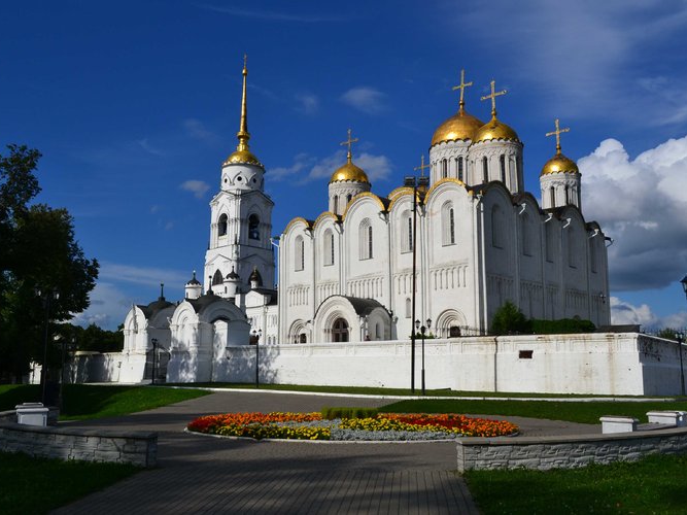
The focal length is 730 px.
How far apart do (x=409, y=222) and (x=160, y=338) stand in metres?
21.3

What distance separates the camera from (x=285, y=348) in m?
40.7

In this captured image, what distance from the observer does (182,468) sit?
11.4m

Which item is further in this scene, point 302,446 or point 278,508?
point 302,446

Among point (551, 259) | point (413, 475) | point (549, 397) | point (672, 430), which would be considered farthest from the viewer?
point (551, 259)

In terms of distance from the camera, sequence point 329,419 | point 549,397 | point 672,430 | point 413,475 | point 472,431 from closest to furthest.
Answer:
1. point 413,475
2. point 672,430
3. point 472,431
4. point 329,419
5. point 549,397

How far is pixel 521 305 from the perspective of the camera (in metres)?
44.7

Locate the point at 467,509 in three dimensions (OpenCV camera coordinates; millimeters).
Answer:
(1435, 2924, 8427)

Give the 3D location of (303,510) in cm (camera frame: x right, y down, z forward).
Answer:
(-47, 294, 845)

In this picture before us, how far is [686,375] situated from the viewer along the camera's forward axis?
109ft

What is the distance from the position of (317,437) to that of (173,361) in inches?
1284

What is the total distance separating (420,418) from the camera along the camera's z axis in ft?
55.5

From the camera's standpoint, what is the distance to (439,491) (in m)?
9.37

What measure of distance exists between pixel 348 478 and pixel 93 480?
3.57 meters

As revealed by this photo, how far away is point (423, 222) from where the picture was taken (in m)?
44.9

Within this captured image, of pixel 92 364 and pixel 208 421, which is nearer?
pixel 208 421

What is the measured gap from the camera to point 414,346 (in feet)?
108

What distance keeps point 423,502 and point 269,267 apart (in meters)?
63.7

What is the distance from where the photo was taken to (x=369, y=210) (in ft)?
160

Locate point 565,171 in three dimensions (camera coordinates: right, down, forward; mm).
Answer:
(18040, -6973, 58837)

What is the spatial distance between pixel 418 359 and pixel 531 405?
39.3ft

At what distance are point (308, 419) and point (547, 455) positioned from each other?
806 centimetres

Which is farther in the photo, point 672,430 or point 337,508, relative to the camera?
point 672,430
